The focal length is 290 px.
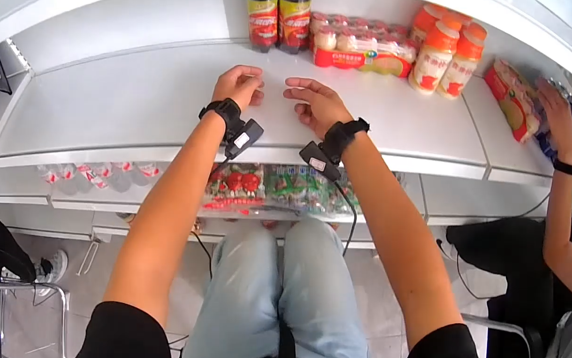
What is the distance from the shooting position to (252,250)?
0.612m

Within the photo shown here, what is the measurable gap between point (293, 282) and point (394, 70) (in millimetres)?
508

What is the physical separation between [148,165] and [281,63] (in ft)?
1.284

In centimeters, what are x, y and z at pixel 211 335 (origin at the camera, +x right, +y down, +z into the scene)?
(-13.7, 29.5, 47.6)

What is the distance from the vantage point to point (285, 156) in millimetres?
480

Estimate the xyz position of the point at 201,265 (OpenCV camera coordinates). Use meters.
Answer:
(-0.327, 0.338, 1.056)

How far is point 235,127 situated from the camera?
1.462 ft

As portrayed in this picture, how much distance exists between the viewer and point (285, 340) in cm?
47.8

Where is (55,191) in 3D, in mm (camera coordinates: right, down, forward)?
(-736, 22, 709)

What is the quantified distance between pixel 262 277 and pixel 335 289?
0.156 metres

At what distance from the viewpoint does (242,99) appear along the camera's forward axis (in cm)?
44.8

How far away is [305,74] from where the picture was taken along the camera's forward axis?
0.610m

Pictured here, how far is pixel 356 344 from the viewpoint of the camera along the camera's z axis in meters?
0.505

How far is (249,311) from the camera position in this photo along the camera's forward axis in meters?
0.512

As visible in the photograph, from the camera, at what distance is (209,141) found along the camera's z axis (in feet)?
1.280

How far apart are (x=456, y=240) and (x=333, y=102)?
2.525 feet

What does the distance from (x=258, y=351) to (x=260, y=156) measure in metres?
0.344

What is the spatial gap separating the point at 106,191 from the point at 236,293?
52.3 cm
